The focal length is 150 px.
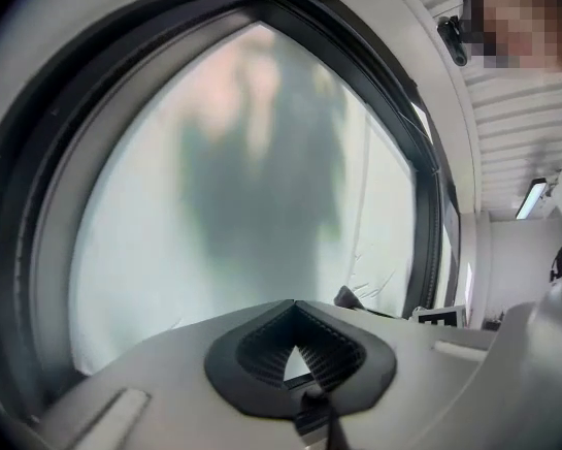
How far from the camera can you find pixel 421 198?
1.657 ft

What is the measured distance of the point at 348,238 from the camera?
0.929 feet

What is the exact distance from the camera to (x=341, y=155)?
0.288 metres

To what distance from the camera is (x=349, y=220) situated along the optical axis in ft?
0.943

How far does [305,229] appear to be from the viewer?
9.28 inches

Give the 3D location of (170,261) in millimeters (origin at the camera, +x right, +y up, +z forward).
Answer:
(-119, -40, 149)

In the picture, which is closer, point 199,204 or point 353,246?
point 199,204

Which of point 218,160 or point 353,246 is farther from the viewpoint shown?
point 353,246

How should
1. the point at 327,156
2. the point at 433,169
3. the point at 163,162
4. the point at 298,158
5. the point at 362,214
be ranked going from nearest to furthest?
1. the point at 163,162
2. the point at 298,158
3. the point at 327,156
4. the point at 362,214
5. the point at 433,169

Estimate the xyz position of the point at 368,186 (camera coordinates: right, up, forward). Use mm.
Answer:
(207, 92, 330)

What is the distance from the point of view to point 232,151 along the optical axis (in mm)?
186

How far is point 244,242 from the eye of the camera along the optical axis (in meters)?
0.190

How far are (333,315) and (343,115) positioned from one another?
402 mm

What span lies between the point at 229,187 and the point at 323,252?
175 mm

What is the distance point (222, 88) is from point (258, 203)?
18.2 cm

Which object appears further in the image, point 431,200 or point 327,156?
point 431,200

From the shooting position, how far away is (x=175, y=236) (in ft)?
0.502

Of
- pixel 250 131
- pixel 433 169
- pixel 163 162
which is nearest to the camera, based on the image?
pixel 163 162

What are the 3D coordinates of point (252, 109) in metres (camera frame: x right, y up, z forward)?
(-0.045, 0.171, 0.200)

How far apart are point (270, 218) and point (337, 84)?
40.4 cm

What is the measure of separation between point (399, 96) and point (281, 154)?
43.9cm

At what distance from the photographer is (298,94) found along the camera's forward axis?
0.243 m

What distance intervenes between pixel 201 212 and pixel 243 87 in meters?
0.203
